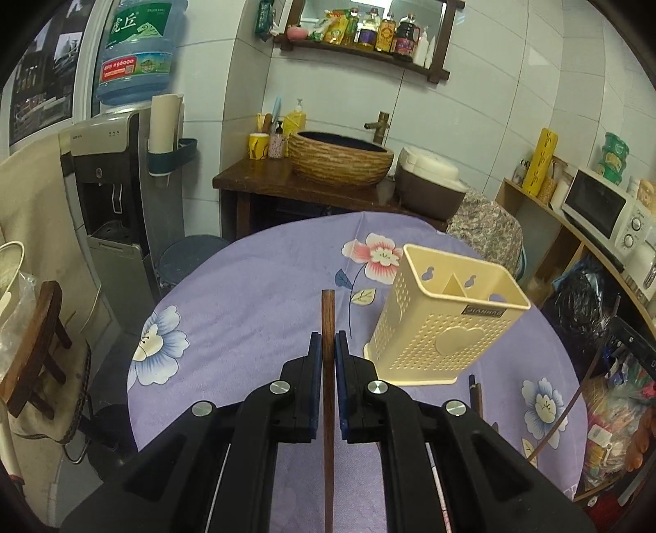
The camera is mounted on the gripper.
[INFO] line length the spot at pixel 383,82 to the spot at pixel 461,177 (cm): 61
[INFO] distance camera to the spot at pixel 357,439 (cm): 6
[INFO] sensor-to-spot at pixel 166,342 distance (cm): 26
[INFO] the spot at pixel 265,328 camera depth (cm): 31
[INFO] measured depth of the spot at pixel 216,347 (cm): 27
